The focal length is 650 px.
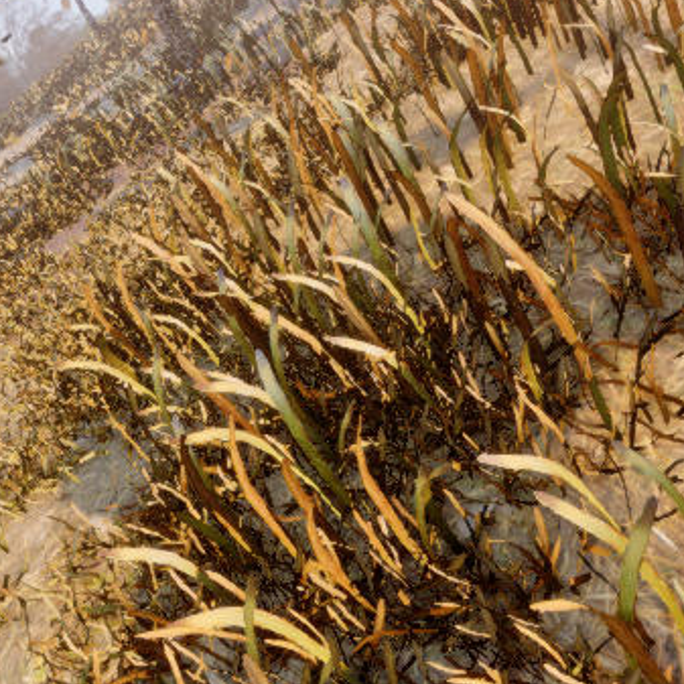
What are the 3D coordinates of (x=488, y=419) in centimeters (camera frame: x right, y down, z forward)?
(65, 34, 321)

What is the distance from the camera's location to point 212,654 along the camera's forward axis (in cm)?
320

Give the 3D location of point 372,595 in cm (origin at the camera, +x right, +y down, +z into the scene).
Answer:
(10, 110, 299)

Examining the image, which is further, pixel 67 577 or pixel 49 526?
pixel 49 526

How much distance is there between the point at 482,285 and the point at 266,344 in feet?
5.19

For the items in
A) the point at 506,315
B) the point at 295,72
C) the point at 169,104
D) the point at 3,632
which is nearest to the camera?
the point at 506,315

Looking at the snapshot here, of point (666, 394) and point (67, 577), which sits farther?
point (67, 577)

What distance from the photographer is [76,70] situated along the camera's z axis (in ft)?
113

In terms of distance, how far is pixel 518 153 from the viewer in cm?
579

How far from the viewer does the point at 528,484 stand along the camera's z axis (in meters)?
3.13

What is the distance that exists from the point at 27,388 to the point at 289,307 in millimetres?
4069

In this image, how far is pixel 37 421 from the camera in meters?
6.40

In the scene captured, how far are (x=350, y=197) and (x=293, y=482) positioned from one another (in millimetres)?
2060

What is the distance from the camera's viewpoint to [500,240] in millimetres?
3137

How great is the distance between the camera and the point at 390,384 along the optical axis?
11.9ft

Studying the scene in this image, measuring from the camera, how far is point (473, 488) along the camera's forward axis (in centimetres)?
340

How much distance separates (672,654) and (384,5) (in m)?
12.9

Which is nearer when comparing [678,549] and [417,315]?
[678,549]

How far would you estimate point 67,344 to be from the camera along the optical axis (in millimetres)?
6806

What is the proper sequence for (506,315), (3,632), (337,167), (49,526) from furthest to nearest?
(337,167)
(49,526)
(3,632)
(506,315)

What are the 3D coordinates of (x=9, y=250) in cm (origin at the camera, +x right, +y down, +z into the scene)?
(-658, -180, 1182)

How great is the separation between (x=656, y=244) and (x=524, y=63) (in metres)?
3.69

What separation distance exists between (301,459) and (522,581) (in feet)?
5.21
